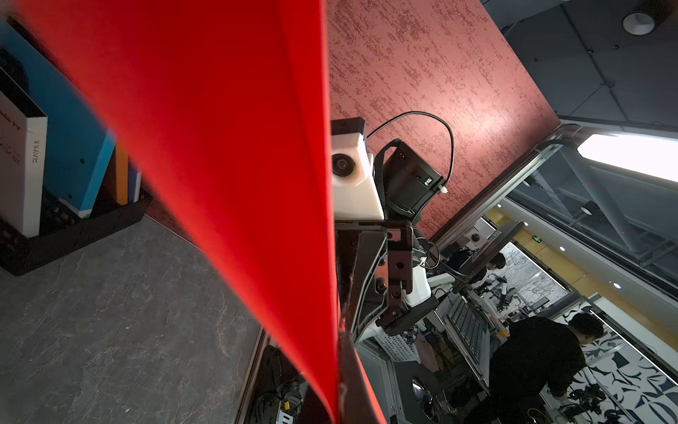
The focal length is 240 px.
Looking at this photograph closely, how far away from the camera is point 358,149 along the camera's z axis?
6.54 inches

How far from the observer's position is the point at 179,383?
0.48m

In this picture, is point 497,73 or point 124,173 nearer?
point 124,173

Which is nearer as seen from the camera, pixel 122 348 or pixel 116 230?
pixel 122 348

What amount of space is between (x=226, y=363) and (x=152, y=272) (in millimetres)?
277

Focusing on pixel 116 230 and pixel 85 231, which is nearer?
pixel 85 231

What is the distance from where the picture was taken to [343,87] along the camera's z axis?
0.60 metres

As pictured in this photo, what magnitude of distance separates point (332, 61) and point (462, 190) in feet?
1.64

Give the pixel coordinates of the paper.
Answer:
(228, 146)

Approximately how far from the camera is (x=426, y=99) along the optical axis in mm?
615

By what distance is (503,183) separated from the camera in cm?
67.9

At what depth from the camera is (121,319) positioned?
19.01 inches

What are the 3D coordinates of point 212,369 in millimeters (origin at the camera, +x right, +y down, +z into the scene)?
(-279, 335, 536)

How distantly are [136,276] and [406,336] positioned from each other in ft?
3.24

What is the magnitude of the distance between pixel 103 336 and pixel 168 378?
140 mm

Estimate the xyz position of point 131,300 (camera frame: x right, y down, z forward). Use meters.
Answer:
(-0.448, 0.184, 0.519)

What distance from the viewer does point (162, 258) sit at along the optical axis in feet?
2.07

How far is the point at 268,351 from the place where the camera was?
0.65m
